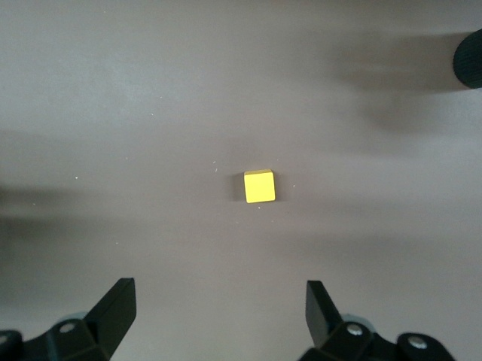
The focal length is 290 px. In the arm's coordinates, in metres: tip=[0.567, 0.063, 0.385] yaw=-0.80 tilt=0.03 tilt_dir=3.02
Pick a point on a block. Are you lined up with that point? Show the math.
Block: at (260, 187)
Spot straight below the gripper: (240, 185)
Error right in the picture ~ 0.035 m
Error up in the picture ~ 0.003 m
Picture right, in the arm's axes = (cos(yaw), sin(yaw)) = (cos(-0.80), sin(-0.80)) = (0.697, -0.717)
Picture up, in the arm's axes = (-sin(yaw), cos(yaw)) = (0.717, 0.697)
Move = error right * picture right + error up * picture up = 0.035 * (0.697, -0.717) + 0.003 * (0.717, 0.697) = (0.027, -0.023) m
Goal = tip + move = (0.567, 0.063) + (0.027, -0.023) = (0.594, 0.040) m
Distance to move = sqrt(0.027**2 + (-0.023)**2) = 0.035 m
Lined up (within 0.02 m)? 0.035 >= 0.02, so no
